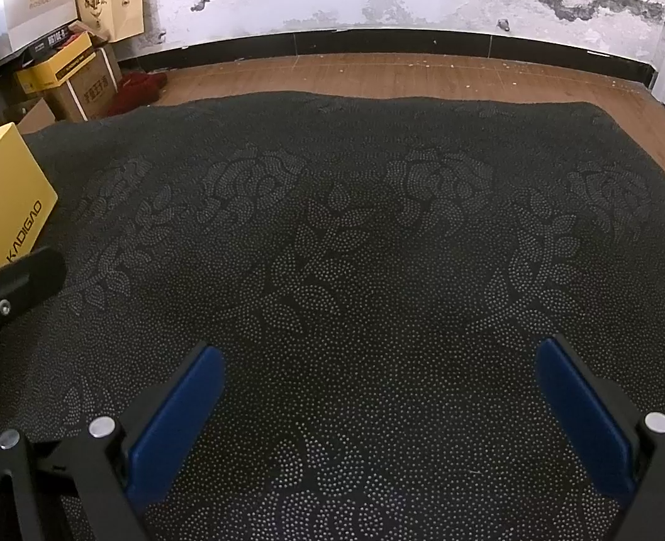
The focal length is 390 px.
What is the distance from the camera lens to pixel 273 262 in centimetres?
27.7

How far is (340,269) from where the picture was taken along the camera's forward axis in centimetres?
26.8

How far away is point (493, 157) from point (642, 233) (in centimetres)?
15.5

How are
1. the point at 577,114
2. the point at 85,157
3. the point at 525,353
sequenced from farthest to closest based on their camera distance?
the point at 85,157, the point at 577,114, the point at 525,353

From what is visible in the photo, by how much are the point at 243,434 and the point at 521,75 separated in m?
1.532

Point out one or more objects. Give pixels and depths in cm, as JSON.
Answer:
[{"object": "cloth", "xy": [380, 233], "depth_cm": 28.2}, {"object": "wooden floor strip", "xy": [412, 75], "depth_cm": 126.2}]

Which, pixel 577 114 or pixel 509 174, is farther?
pixel 577 114

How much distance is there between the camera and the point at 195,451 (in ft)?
0.672

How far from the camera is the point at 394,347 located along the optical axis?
23.1 cm

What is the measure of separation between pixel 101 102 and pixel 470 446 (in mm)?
1708

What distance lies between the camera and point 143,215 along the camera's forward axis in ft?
1.058

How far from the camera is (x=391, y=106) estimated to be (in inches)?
14.82

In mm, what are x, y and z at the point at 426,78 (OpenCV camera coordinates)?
(326, -691, 1243)

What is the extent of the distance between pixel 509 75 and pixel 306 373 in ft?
4.765

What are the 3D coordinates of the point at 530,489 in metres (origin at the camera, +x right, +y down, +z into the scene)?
(0.104, 0.125, 0.169)

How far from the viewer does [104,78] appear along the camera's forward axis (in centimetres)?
126.9

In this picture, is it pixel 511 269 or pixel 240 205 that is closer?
pixel 511 269

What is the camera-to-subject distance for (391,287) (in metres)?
0.255
